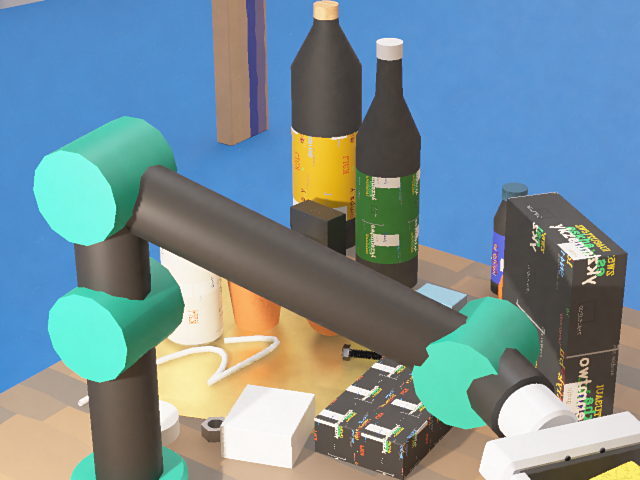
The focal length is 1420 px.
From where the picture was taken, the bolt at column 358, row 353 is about 5 ft away.
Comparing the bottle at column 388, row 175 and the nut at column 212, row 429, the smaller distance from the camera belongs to the nut.
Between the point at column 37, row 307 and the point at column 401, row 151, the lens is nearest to the point at column 401, row 151.
